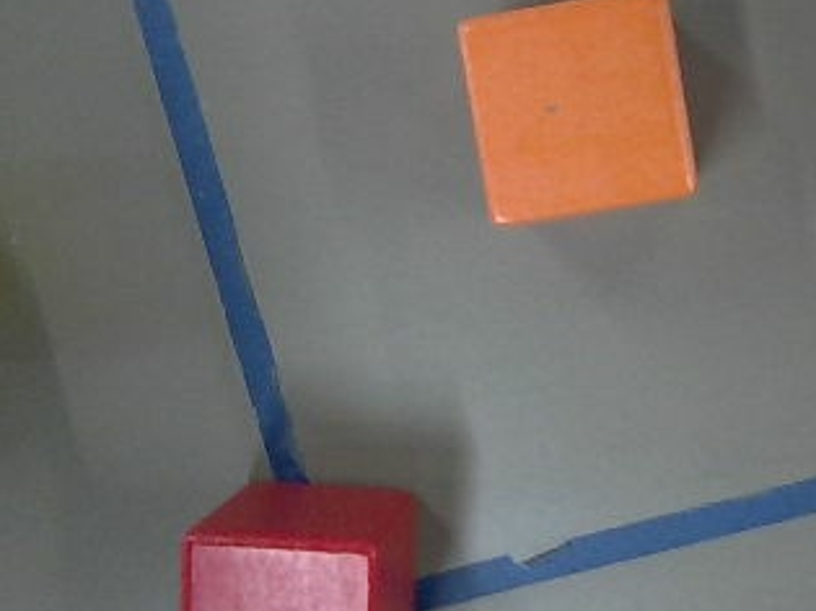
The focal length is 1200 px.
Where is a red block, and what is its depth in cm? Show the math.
Location: (296, 570)
Edges: (185, 602), (410, 610)
Apparent span = sqrt((410 - 185)**2 + (610 - 602)**2) = 225 px
Actual span ~ 5.8 cm
Depth = focal length * actual span / apparent span = 1200 * 5.8 / 225 = 30.9 cm
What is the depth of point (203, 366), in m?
0.340
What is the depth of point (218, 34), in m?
0.331
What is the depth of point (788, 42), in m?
0.321
